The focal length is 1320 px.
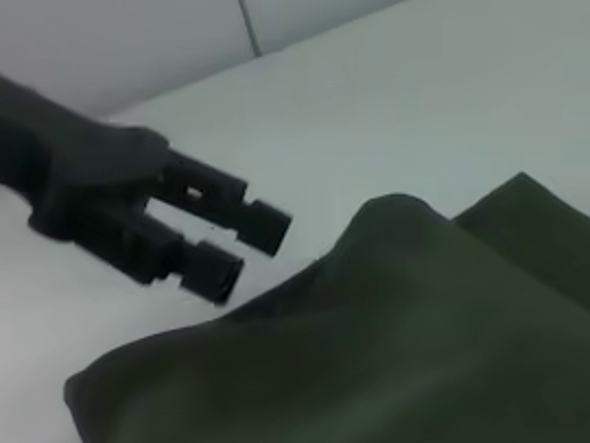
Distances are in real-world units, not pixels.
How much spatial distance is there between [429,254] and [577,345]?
10.4 cm

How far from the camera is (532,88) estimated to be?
72.6cm

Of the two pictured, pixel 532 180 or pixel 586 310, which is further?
pixel 532 180

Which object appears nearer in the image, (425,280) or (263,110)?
(425,280)

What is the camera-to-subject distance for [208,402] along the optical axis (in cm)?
52.8

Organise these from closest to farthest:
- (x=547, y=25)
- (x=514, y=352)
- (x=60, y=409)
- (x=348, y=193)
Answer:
(x=514, y=352) → (x=60, y=409) → (x=348, y=193) → (x=547, y=25)

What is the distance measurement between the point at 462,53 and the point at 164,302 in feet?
0.903

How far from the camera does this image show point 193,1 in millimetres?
886

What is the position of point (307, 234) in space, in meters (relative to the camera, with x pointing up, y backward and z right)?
(-0.006, -0.649, 0.006)

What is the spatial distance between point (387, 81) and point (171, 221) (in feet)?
0.570

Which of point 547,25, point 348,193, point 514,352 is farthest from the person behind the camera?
point 547,25

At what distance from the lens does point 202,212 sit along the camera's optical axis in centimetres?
56.3

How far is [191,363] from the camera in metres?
0.556

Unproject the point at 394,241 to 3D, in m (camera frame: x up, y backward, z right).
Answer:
(-0.009, -0.598, 0.045)

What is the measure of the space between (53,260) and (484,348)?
27.8 centimetres

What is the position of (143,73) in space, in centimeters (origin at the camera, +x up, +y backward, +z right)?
(9.9, -89.4, -10.0)

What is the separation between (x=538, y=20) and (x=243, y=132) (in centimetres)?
19.8

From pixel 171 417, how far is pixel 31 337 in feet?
0.438

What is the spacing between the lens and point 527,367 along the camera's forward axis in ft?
1.612

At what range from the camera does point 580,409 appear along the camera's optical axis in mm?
462

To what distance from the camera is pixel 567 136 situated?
66.2 centimetres

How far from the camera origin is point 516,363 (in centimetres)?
49.6
